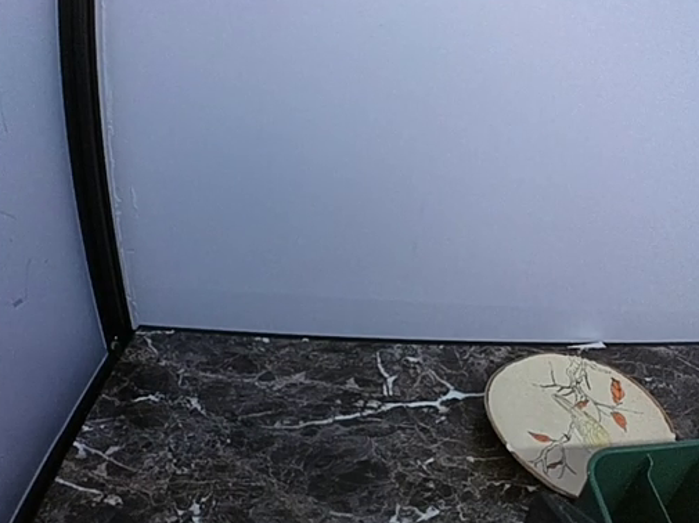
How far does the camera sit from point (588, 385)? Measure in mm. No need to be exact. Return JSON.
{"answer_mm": 457}
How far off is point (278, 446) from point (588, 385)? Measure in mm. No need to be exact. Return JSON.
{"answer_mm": 329}
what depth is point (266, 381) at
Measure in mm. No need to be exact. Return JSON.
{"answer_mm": 460}
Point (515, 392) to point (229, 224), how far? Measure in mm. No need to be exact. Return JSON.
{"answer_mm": 344}
